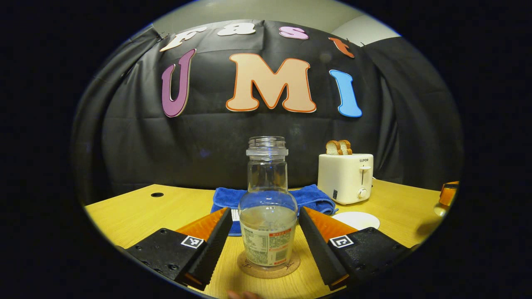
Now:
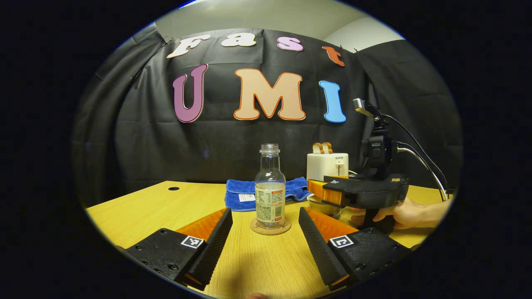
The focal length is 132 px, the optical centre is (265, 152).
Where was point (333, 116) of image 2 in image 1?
[348, 110]
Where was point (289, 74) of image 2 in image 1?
[294, 60]
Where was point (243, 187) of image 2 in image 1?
[236, 199]
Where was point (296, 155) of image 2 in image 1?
[305, 157]
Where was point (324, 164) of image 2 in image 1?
[344, 168]
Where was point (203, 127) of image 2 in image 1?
[191, 121]
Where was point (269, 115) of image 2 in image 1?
[271, 106]
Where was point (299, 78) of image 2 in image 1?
[306, 64]
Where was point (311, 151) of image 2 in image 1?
[324, 151]
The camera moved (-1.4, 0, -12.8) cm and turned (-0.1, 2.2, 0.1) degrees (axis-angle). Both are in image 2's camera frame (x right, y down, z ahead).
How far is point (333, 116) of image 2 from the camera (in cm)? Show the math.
In image 1: (348, 110)
Lens distortion: too large to triangulate
Depth by eye ≈ 63.4 cm
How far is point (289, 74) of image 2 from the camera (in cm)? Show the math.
In image 1: (294, 60)
Lens distortion: too large to triangulate
Depth by eye ≈ 58.3 cm
